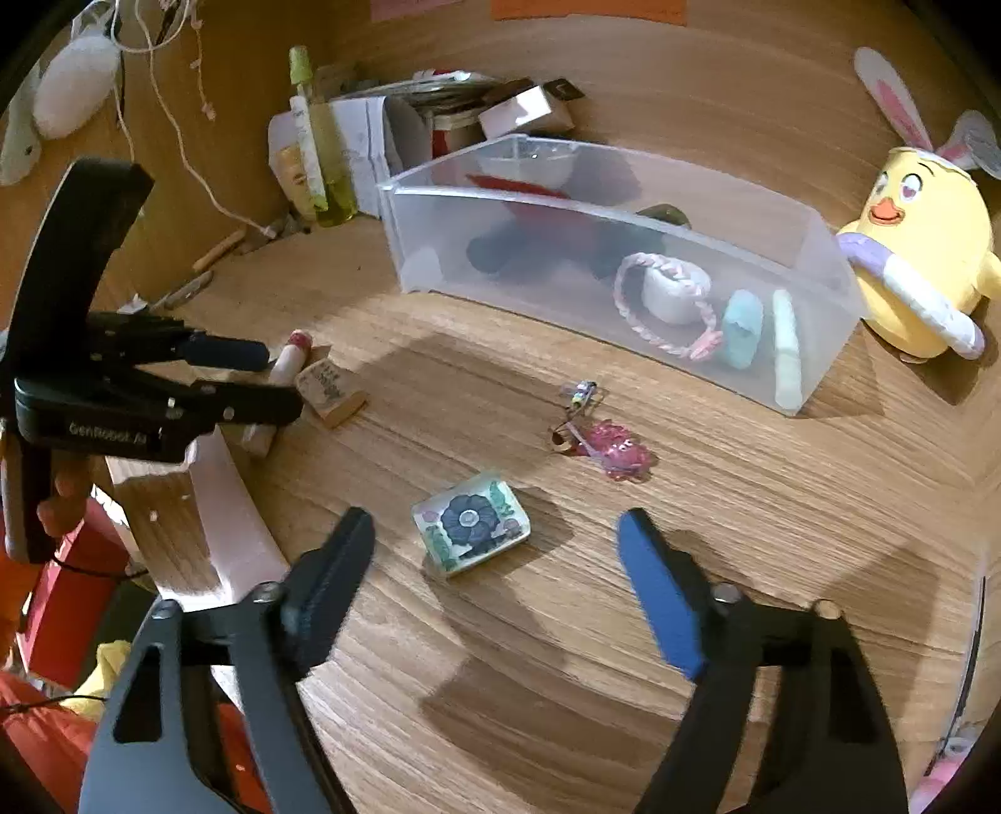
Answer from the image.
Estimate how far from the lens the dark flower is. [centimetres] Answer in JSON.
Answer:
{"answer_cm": 12.4}
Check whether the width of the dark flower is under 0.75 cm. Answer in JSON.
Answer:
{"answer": false}
